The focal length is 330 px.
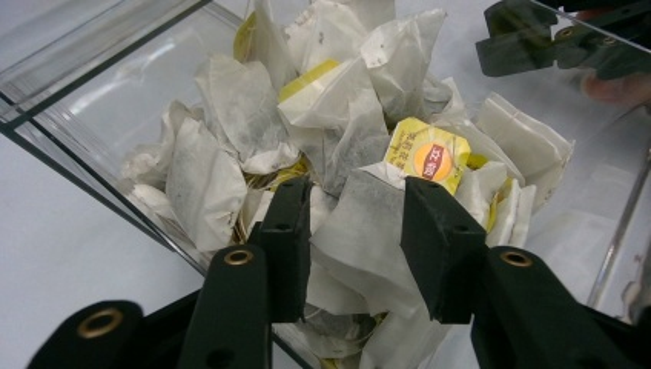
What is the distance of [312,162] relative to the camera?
141mm

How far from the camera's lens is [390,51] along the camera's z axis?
135 mm

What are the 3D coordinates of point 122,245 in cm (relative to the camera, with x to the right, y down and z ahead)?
(-11.4, 3.4, 18.5)

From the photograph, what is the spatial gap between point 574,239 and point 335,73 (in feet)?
0.534

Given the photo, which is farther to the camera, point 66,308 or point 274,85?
point 66,308

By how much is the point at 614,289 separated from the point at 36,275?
307mm

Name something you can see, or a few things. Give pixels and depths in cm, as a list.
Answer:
- white tea bag [361, 231]: 10.9 cm
- yellow tag [426, 154]: 13.8 cm

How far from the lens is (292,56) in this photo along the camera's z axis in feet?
0.478

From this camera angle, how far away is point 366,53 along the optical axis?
0.137 metres

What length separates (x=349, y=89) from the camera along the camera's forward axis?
137 millimetres

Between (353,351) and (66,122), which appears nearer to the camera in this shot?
(353,351)

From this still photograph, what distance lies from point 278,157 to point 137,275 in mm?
109

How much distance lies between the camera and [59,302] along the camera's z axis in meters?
0.171

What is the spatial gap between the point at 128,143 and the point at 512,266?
228mm

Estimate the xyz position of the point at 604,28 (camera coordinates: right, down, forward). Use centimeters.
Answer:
(13.6, -7.6, 16.2)

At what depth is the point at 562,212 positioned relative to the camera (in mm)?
192

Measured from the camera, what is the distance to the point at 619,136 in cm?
21.5

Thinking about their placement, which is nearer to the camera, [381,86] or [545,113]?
[381,86]
